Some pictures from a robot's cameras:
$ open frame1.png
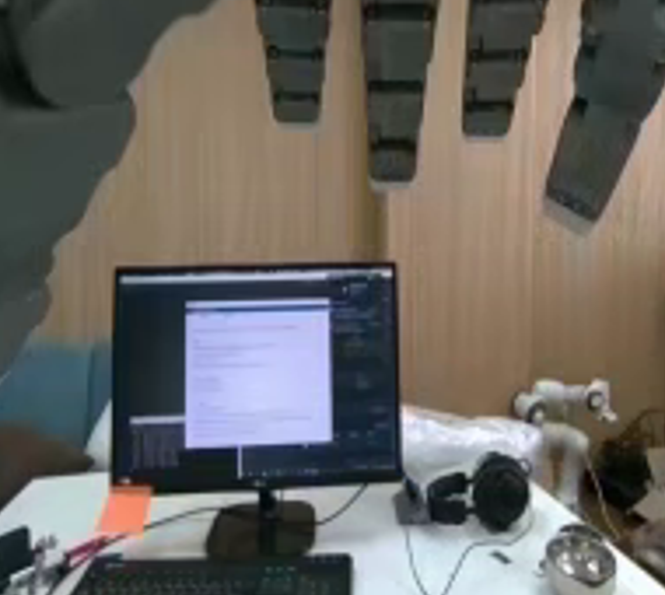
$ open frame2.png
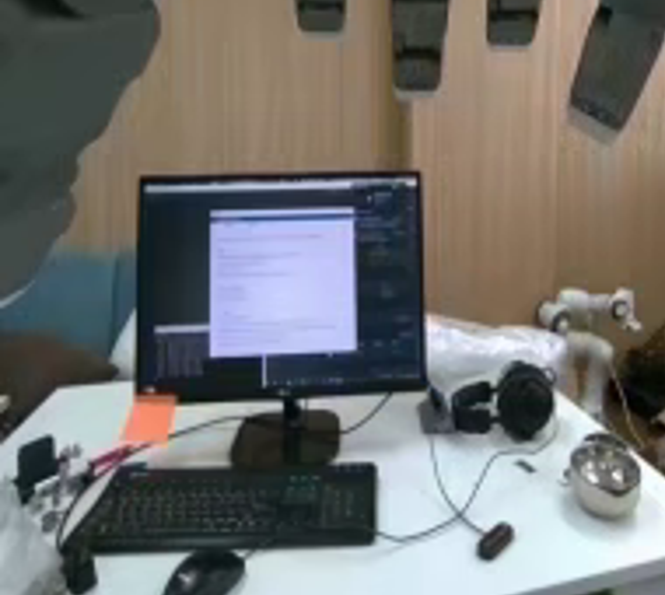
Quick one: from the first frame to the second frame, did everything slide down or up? up
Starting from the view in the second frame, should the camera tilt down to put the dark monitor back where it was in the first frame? no
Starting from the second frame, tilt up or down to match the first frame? up
